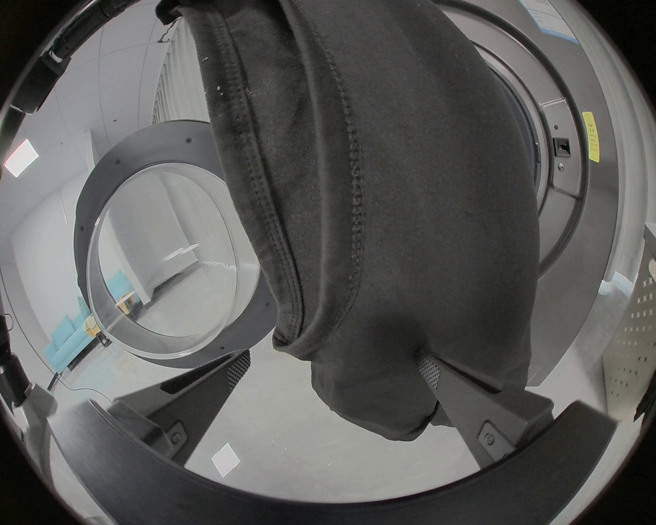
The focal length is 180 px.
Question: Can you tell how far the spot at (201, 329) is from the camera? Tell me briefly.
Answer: Approximately 10.8 in.

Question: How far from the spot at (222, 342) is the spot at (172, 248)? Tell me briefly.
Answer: They're about 7.5 in apart.

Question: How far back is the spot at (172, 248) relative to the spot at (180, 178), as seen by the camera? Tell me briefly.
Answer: The gap is 1.2 in.

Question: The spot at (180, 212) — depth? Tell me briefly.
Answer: Approximately 8.6 in.

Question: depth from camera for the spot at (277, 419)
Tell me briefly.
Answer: It's roughly 14.6 in from the lens.

